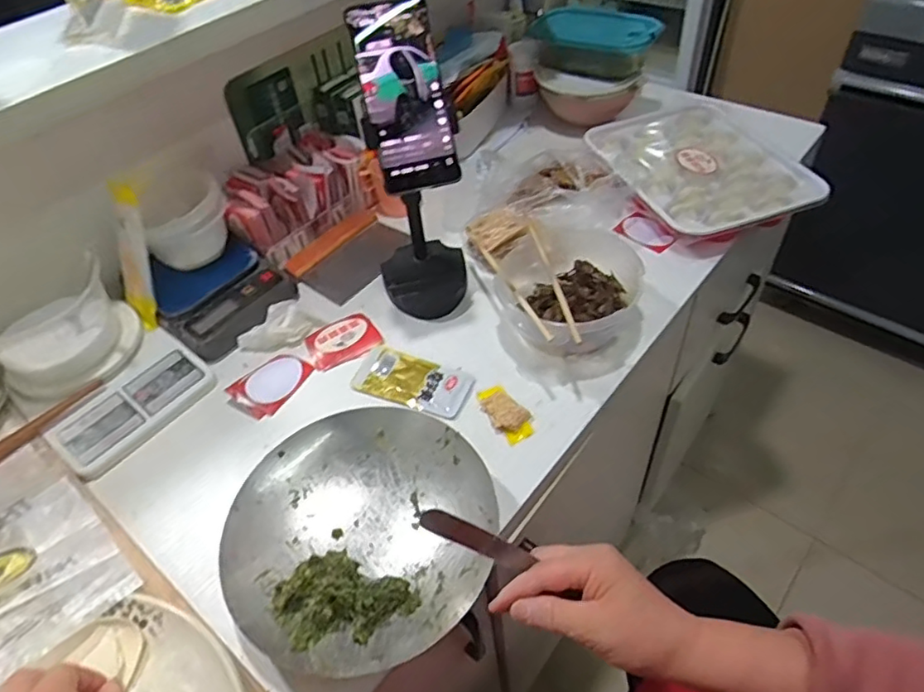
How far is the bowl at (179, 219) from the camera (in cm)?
74.2
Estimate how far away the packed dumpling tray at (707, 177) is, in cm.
83.8
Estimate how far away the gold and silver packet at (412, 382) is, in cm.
64.1
